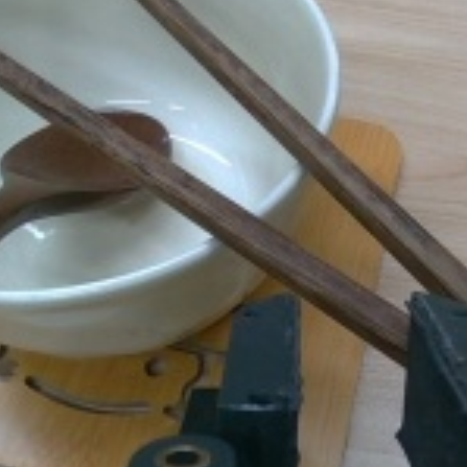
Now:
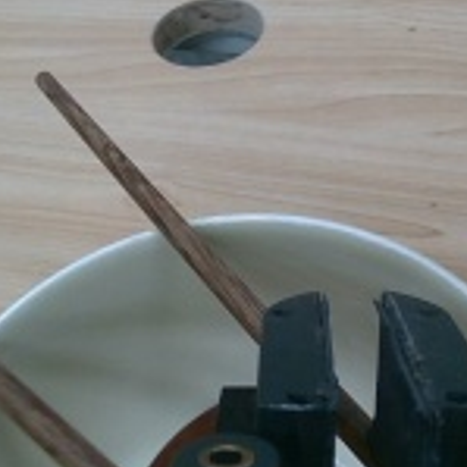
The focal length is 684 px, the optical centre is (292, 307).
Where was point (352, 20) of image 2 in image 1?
out of view
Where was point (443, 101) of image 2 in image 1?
out of view
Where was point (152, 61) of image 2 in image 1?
out of view
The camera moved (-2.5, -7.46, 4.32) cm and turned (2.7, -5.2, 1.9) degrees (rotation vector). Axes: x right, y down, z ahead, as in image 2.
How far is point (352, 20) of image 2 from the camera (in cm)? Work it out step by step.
Same point in image 1: out of view, so can't triangulate
Depth: about 29.4 cm
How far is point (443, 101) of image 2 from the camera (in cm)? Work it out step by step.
Same point in image 1: out of view, so can't triangulate
Depth: about 26.1 cm
